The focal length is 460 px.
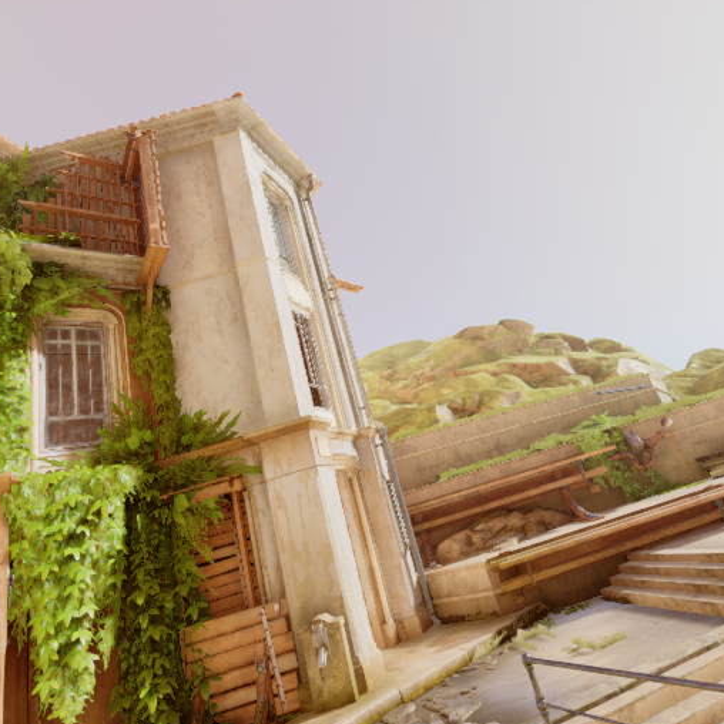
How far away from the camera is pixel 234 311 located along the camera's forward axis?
1013 cm

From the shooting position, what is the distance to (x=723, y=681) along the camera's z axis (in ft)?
17.3

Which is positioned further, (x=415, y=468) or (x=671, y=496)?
(x=415, y=468)

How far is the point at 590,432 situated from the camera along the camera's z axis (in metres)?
12.7

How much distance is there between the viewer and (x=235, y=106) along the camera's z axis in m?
11.4

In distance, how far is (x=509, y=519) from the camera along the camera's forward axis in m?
11.8

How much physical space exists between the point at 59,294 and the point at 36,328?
781 millimetres

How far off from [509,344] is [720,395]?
46.7ft

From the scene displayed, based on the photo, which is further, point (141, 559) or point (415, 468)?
point (415, 468)

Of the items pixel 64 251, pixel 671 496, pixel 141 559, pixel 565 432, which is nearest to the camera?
pixel 141 559

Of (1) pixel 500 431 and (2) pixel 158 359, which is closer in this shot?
(2) pixel 158 359

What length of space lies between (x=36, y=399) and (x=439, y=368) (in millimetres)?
21045

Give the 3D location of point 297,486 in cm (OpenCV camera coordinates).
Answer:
(-116, 226, 850)

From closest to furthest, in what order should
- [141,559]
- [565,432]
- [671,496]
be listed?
[141,559], [671,496], [565,432]

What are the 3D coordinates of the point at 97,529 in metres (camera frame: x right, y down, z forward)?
(-4.38, 2.77, 7.97)

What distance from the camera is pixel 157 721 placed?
7.22 m

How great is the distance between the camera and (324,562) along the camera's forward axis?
8.05 meters

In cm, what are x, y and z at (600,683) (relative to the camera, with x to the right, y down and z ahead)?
(297, 397, 563)

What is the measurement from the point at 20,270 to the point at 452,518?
1106cm

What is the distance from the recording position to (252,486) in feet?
28.5

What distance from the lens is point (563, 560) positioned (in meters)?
9.44

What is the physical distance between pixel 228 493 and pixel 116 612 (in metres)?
2.39

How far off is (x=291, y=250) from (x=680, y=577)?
37.2ft
